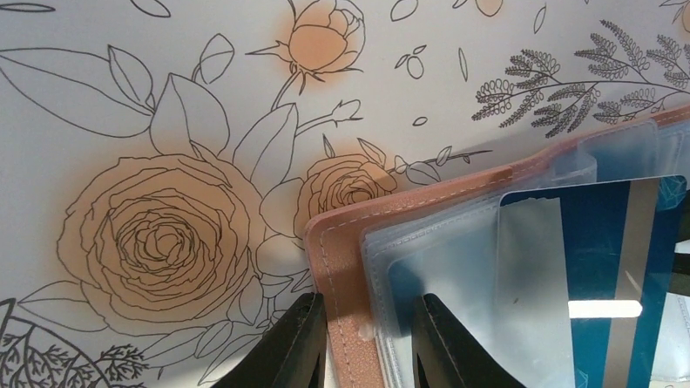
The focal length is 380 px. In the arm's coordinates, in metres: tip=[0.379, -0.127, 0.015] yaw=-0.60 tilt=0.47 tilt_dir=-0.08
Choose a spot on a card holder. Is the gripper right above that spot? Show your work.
Card holder: pixel (335, 230)
Going straight down, the gripper lands at: (368, 311)
Offset right in the image: about -0.007 m
Offset up in the image: about 0.022 m
Image right, in the arm's axes = (cos(yaw), sin(yaw)) = (cos(-0.60), sin(-0.60)) = (0.825, -0.565)
Image up, in the arm's axes = (-sin(yaw), cos(yaw)) = (0.565, 0.825)
Move = offset right * image right + offset up * image up = -0.007 * (0.825, -0.565) + 0.022 * (0.565, 0.825) = (0.007, 0.022) m
Goal = tip + move = (0.379, -0.127) + (0.007, 0.022) = (0.386, -0.105) m
Distance to move = sqrt(0.007^2 + 0.022^2) = 0.023 m
Lined up (within 0.02 m)? 0.023 >= 0.02, so no
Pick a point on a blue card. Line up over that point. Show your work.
Blue card: pixel (619, 215)
Going straight down, the gripper lands at: (368, 311)
Offset right in the image: about 0.069 m
Offset up in the image: about 0.020 m
Image right, in the arm's axes = (cos(yaw), sin(yaw)) = (cos(-0.60), sin(-0.60)) = (0.825, -0.565)
Image up, in the arm's axes = (-sin(yaw), cos(yaw)) = (0.565, 0.825)
Move = offset right * image right + offset up * image up = 0.069 * (0.825, -0.565) + 0.020 * (0.565, 0.825) = (0.068, -0.022) m
Goal = tip + move = (0.379, -0.127) + (0.068, -0.022) = (0.447, -0.149) m
Distance to move = sqrt(0.068^2 + (-0.022)^2) = 0.071 m
Already lined up (within 0.02 m)? 0.071 >= 0.02, so no
